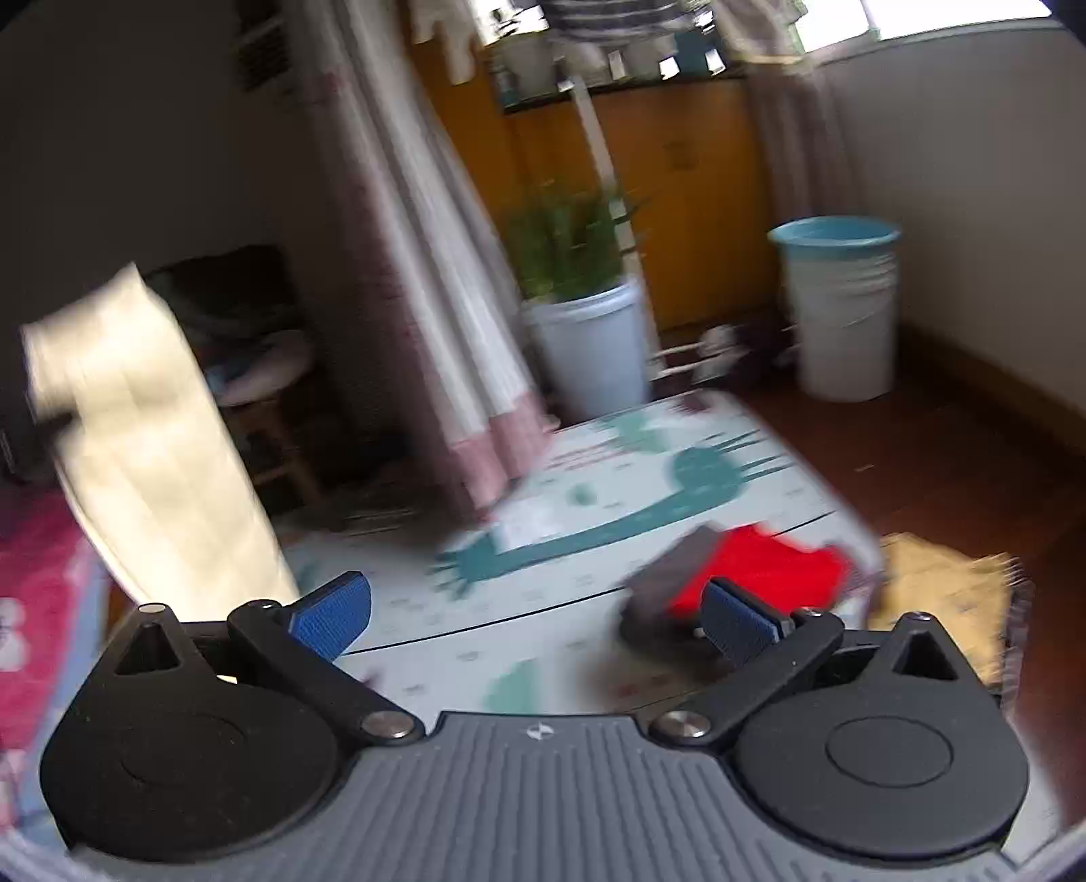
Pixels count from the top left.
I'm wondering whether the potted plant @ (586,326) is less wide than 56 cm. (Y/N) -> Y
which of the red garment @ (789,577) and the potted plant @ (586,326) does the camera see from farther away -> potted plant
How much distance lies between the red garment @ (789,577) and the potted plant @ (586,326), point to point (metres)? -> 0.938
